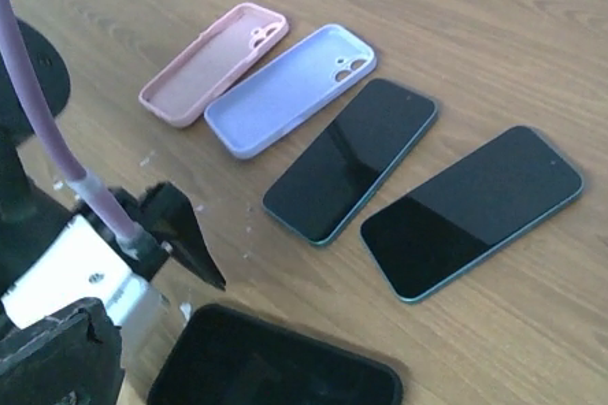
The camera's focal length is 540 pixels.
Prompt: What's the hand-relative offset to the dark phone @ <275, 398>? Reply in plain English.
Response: The fingertips need to go 56 mm to the left, 204 mm down and 144 mm forward.

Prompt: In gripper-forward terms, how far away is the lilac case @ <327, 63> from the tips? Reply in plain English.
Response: 398 mm or so.

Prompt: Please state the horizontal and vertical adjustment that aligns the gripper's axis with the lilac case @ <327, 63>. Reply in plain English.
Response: The sideways and vertical offset from the gripper's axis to the lilac case @ <327, 63> is 39 mm to the left and 80 mm down.

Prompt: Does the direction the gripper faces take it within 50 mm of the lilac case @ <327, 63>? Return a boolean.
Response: False

